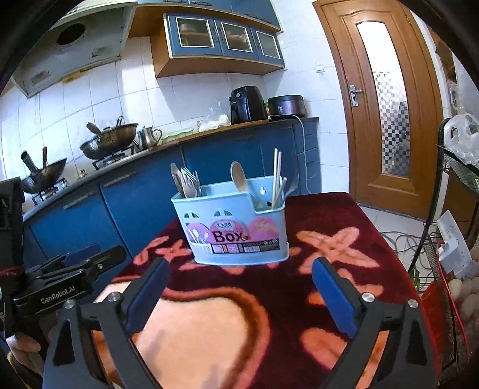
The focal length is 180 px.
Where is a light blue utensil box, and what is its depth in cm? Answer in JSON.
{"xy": [233, 227], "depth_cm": 29.6}
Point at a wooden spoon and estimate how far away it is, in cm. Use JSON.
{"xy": [238, 176], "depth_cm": 30.8}
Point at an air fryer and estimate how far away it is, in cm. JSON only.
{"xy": [246, 104], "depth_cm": 111.6}
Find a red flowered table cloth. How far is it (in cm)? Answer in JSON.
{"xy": [344, 215], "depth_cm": 39.5}
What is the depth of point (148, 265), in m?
0.364
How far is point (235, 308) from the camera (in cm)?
23.3
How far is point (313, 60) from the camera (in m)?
1.102
